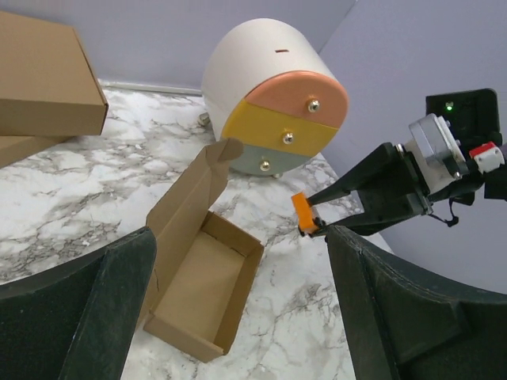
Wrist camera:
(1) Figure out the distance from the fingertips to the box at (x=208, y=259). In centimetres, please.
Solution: 34.7 centimetres
